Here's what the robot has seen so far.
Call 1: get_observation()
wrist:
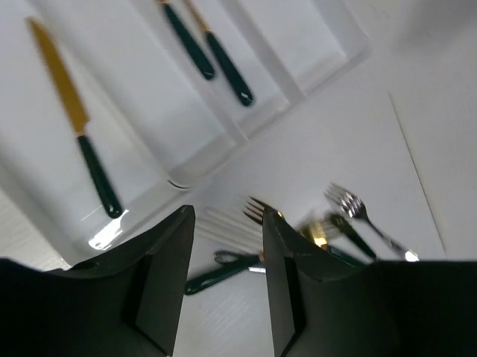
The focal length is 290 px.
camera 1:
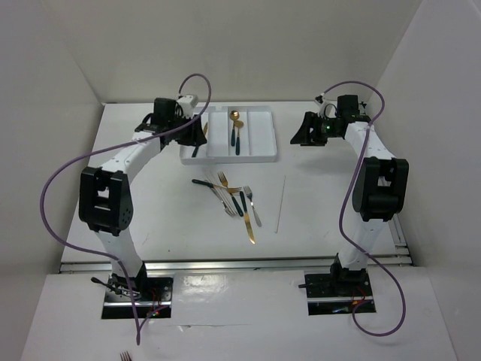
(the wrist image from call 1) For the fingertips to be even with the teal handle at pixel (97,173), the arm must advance 9 cm.
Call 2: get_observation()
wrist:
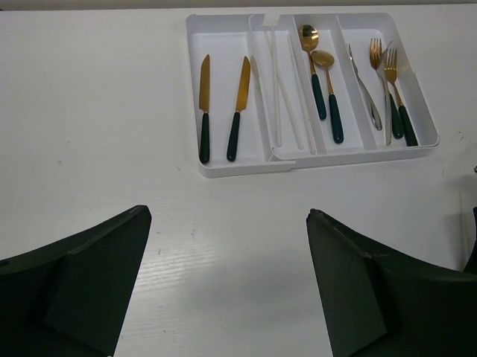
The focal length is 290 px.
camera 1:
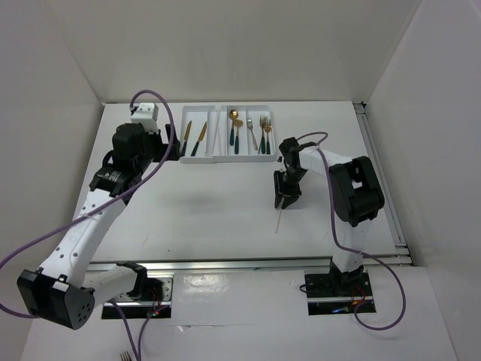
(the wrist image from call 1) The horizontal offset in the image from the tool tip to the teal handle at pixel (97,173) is 12 cm left.
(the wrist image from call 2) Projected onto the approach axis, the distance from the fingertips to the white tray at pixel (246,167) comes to 19 cm.
